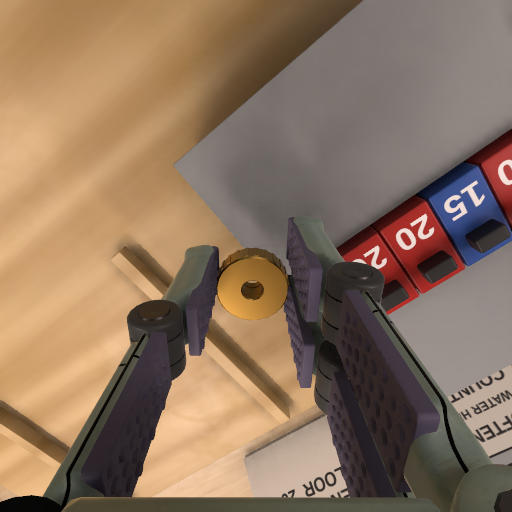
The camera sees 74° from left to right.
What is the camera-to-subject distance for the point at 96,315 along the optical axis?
26.7cm

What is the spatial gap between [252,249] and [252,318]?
1.17 inches

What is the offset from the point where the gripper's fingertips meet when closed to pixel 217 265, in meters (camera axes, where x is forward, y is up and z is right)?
(0.008, 0.008, -0.014)

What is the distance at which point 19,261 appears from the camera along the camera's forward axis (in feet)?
0.816

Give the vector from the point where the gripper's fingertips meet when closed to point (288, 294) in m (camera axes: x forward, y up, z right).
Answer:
(0.008, -0.004, 0.014)

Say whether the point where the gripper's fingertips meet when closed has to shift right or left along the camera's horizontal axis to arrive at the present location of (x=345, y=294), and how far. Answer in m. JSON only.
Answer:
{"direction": "right", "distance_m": 0.023}

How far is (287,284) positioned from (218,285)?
0.028m

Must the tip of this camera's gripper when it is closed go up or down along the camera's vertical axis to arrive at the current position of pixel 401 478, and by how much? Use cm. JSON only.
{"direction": "down", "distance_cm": 2.4}

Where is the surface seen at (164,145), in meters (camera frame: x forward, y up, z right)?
(0.218, 0.070, -0.058)

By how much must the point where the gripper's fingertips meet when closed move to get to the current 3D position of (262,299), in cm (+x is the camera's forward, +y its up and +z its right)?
(1.2, -0.7, 0.4)

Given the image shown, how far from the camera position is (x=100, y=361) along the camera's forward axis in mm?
285

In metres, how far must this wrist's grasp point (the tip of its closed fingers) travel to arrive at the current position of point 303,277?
0.030

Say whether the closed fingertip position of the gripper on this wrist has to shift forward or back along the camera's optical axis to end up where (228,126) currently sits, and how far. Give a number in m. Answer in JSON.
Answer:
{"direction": "forward", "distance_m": 0.021}

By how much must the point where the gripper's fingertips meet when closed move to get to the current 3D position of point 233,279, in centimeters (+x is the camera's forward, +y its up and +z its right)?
(0.8, 0.2, -0.8)

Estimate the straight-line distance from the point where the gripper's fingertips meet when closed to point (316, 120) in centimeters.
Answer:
7.9

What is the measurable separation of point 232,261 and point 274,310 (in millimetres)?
28

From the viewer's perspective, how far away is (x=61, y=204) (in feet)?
0.762

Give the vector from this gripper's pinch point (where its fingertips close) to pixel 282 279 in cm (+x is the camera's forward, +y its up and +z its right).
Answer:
(0.8, 0.2, 1.2)

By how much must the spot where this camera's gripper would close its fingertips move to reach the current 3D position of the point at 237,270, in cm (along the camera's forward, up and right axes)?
(0.6, 0.6, -0.6)

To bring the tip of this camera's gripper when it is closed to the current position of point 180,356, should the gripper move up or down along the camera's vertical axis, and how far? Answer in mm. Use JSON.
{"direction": "down", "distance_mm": 17}
